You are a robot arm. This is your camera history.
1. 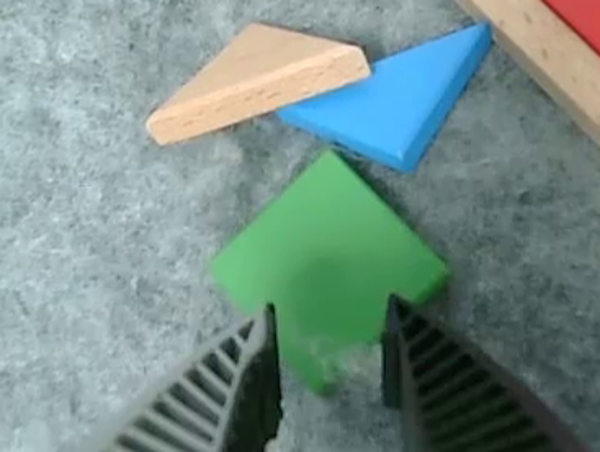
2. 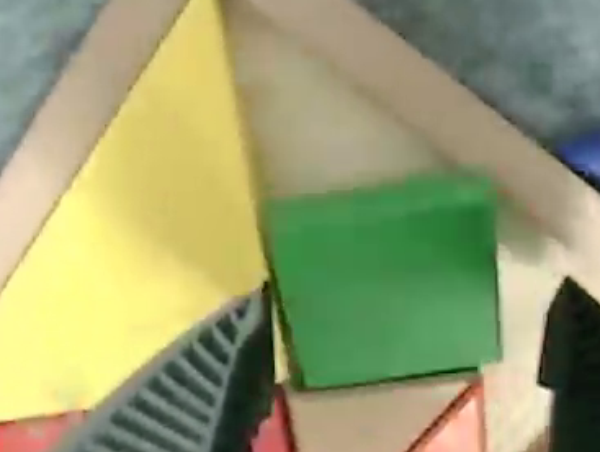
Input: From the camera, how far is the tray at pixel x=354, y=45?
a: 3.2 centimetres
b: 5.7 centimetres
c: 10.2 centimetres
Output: c
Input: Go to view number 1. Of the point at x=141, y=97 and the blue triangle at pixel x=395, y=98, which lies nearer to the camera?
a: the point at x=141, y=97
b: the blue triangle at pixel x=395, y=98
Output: b
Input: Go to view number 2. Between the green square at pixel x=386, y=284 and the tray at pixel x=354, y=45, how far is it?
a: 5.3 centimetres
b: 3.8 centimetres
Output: b
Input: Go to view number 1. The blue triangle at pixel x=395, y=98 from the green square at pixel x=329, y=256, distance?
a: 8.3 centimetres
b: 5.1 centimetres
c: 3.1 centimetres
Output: c
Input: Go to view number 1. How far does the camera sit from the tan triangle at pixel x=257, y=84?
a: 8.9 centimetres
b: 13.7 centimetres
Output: b
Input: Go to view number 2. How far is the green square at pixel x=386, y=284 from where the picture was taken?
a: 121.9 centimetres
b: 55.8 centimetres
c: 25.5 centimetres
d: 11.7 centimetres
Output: d
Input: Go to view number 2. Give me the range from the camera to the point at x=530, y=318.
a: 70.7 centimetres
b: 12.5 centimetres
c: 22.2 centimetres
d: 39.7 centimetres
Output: b
